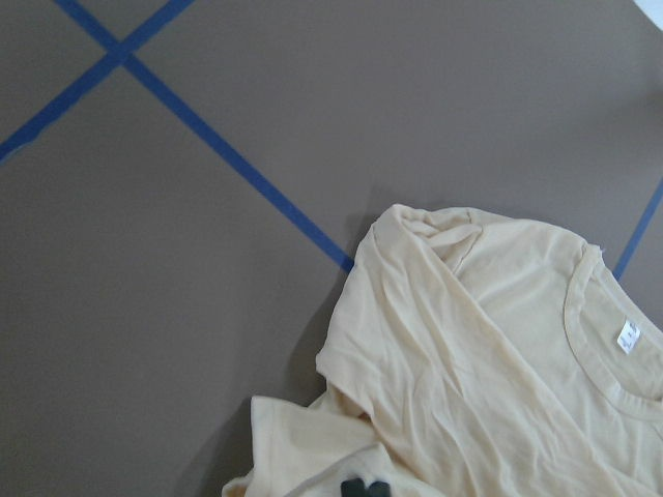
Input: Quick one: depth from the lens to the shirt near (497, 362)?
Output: 13.8 inches.
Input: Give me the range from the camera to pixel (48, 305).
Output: 10.7 inches.
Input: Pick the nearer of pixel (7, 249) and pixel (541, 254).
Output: Pixel (7, 249).
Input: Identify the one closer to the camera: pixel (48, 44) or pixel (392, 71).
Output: Pixel (48, 44).
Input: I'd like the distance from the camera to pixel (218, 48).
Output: 12.5 inches.
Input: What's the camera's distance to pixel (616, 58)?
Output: 18.0 inches.
